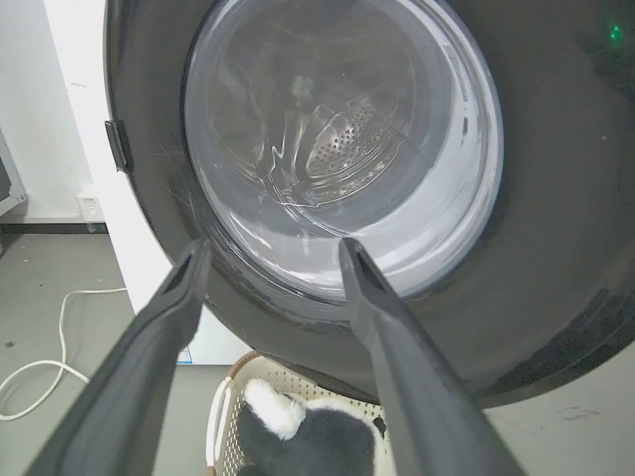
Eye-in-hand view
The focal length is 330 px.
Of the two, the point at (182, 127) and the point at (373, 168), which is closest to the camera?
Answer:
point at (182, 127)
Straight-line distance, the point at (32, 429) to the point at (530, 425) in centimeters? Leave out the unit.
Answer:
86.4
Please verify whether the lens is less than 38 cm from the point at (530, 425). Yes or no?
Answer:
No
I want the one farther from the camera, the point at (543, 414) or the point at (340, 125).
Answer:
point at (543, 414)
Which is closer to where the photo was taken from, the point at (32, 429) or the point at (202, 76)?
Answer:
point at (202, 76)
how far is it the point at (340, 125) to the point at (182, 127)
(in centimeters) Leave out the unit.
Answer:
20.1
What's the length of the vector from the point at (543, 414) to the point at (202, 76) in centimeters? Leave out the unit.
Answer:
77.4
